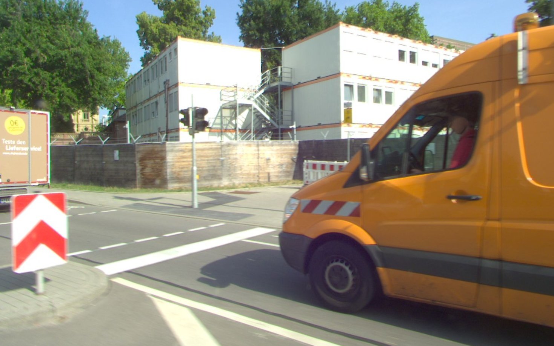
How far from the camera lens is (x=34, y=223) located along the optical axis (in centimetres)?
381

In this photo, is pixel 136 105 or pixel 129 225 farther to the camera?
pixel 136 105

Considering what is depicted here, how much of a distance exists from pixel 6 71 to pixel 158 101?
52.8 ft

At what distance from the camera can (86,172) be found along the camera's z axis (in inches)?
744

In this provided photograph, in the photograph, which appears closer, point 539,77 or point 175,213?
point 539,77

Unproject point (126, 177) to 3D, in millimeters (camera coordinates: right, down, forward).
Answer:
(-7004, 187, 17172)

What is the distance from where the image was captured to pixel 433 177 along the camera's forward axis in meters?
3.27

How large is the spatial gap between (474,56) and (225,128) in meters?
22.9

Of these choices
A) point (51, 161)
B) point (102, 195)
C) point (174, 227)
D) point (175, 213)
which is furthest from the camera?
point (102, 195)

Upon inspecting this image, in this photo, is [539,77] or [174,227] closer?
[539,77]

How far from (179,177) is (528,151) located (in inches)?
596

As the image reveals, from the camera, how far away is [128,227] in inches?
337

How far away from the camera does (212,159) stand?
17.2m

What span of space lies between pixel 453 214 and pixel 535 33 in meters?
1.55

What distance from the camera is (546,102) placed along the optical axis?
287cm

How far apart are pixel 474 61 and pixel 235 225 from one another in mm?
6742

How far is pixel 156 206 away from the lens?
39.5 ft

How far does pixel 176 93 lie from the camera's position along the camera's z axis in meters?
24.4

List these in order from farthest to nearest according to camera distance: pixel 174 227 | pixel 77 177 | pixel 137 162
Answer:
pixel 77 177, pixel 137 162, pixel 174 227

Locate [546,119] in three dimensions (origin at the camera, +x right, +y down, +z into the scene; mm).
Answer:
(2063, -399, 2863)

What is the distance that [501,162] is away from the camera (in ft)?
9.75

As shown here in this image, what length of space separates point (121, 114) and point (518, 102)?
64.4 meters

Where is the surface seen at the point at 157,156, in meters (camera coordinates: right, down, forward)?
(-5.36, -0.70, 16.46)
